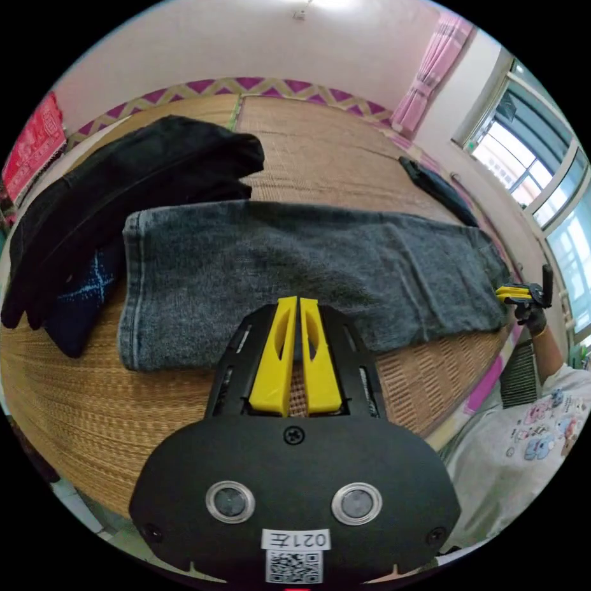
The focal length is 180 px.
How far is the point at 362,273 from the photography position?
0.23 meters

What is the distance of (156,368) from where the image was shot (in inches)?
4.87

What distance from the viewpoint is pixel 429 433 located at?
16.4 centimetres

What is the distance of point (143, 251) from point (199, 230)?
0.07 meters

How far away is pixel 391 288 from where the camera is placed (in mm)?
230

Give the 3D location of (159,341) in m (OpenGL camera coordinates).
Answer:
(-0.122, -0.040, -0.132)

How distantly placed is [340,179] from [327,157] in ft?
0.40

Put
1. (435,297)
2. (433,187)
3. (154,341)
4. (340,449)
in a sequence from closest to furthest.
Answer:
(340,449), (154,341), (435,297), (433,187)

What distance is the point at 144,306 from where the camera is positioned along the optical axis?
0.14 metres

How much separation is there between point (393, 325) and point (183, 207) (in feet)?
0.93

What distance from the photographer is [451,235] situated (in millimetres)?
371

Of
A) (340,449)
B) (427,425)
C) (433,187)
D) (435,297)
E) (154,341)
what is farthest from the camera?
(433,187)

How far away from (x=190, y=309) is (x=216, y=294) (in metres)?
0.03

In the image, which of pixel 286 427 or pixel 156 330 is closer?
pixel 286 427

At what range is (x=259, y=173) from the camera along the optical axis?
1.010ft

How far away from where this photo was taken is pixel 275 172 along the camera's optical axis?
1.054ft

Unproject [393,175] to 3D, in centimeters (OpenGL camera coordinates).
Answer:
(32.5, 40.3, -46.6)

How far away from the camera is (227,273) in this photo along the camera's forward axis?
0.625 ft

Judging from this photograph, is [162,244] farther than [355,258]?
No

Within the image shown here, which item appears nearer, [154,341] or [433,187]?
[154,341]

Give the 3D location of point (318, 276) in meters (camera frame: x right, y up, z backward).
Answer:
(0.027, 0.022, -0.211)

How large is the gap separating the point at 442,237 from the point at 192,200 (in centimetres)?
52.9

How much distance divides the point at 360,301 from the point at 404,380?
4.83 inches
